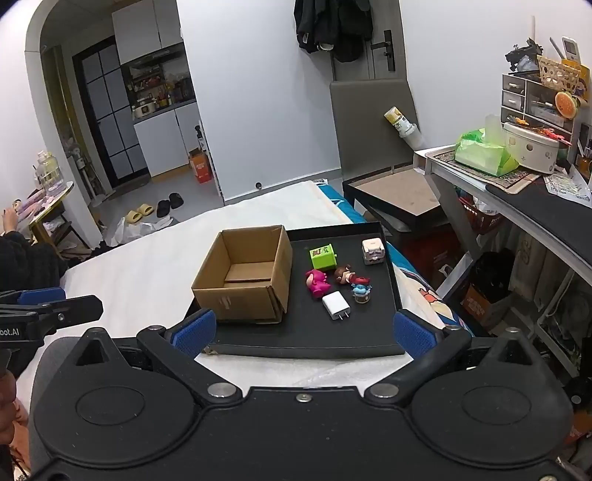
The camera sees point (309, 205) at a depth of 85.6 cm.
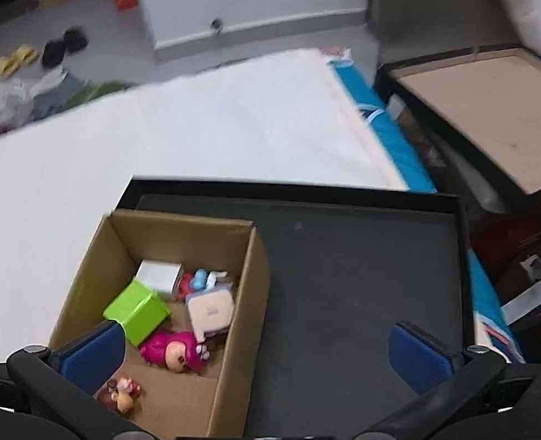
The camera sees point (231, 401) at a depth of 30.3 cm.
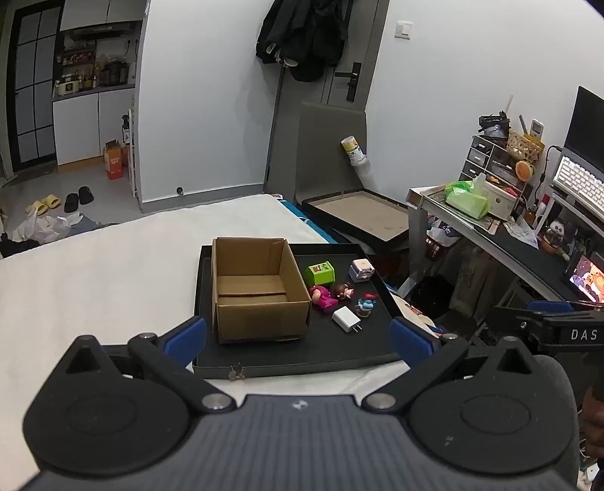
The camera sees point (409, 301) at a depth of 101.4 cm.
